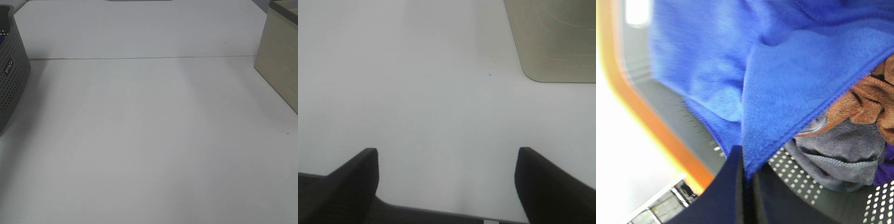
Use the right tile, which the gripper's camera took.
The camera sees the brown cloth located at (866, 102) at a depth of 26.0 centimeters.
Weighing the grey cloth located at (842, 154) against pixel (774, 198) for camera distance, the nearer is pixel (774, 198).
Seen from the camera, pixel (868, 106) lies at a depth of 25.9 centimeters.
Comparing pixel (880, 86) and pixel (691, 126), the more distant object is pixel (691, 126).
